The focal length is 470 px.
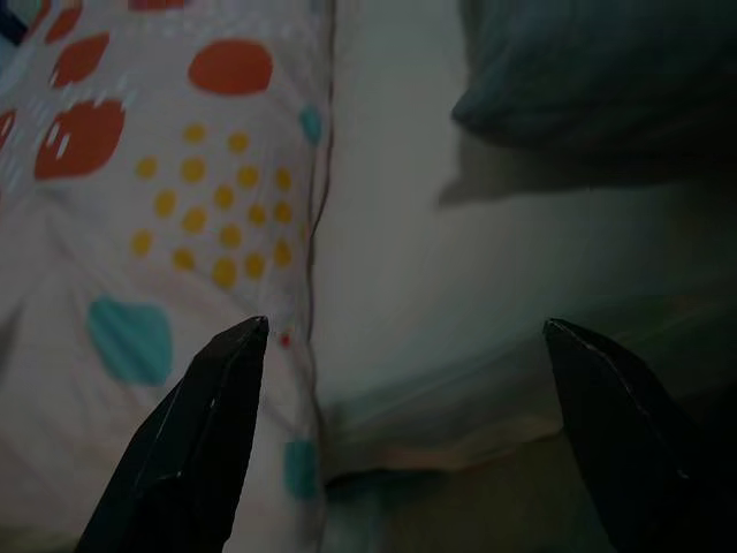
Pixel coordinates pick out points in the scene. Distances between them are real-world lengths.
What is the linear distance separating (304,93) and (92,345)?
227mm

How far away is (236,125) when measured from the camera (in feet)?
1.021

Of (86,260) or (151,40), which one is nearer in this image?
(86,260)

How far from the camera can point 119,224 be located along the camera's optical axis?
27.5cm

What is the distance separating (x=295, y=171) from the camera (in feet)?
1.081

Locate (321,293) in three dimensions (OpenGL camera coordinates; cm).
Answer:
(-3.3, -1.6, -35.4)

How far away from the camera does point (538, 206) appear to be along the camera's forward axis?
0.336 m

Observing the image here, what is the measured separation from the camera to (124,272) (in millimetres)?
269

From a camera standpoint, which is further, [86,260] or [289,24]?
[289,24]

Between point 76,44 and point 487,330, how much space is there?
0.386 meters

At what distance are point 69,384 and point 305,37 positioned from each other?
0.303 meters

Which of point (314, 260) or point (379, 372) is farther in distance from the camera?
point (314, 260)

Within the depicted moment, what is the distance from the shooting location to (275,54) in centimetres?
34.9

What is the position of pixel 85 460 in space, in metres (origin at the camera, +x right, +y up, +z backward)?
(-0.158, -0.106, -0.264)

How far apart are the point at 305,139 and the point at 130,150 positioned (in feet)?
0.386

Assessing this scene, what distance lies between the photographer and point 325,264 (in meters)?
0.364

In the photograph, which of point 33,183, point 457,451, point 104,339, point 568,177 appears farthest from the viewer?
point 457,451

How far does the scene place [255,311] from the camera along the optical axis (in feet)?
0.928

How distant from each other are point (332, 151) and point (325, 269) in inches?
4.52

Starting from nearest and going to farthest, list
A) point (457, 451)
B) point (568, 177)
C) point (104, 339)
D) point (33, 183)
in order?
point (104, 339) → point (33, 183) → point (568, 177) → point (457, 451)

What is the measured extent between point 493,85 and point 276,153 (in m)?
0.148

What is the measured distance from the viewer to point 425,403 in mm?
319

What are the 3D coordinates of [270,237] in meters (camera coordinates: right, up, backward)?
(-0.062, 0.022, -0.301)
